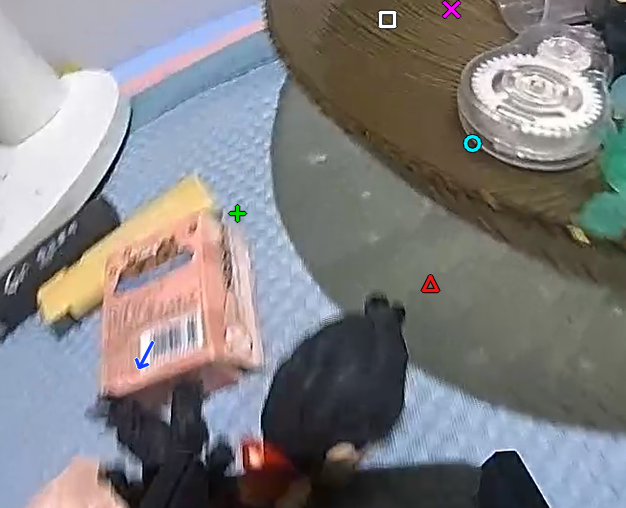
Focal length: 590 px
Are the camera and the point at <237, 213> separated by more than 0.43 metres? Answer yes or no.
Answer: no
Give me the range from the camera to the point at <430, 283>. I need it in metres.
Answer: 0.169 metres
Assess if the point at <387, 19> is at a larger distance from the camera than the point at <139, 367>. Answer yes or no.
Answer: yes
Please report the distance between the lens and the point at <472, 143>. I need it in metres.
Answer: 0.177 metres
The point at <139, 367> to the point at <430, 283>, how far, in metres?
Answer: 0.088 metres
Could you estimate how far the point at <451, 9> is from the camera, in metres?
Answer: 0.215 metres
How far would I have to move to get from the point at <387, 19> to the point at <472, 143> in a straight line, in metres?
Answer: 0.060 metres
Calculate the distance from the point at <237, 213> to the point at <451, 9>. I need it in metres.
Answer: 0.116 metres
